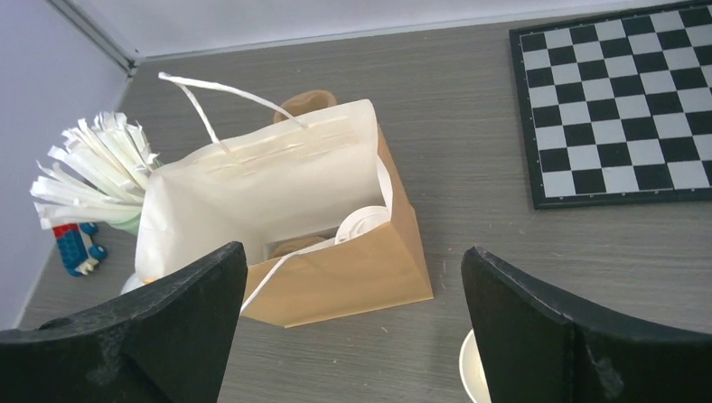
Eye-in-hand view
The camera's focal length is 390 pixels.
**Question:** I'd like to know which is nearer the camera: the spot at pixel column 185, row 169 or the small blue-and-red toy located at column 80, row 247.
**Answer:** The spot at pixel column 185, row 169 is closer.

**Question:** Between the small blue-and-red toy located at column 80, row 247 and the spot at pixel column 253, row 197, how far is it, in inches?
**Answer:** About 17.5 inches apart.

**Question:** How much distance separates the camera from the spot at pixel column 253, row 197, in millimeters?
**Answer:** Around 432 millimeters.

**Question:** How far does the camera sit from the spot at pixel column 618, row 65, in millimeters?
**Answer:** Close to 548 millimeters.

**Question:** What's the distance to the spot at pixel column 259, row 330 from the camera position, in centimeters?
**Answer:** Estimated at 55.3 centimeters.

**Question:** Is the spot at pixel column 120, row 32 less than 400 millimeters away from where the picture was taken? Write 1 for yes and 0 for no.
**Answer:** 0

